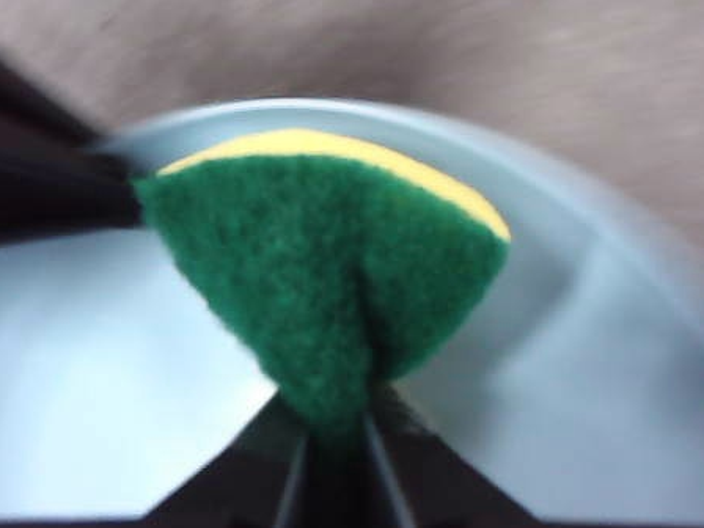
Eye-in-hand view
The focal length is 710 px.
What depth does the camera see the sponge at, in centimetres? Spell it out. -> Fourteen centimetres
Judging by the image, how wide do you think the sponge is, in centimetres? Spell it out. -> Five centimetres
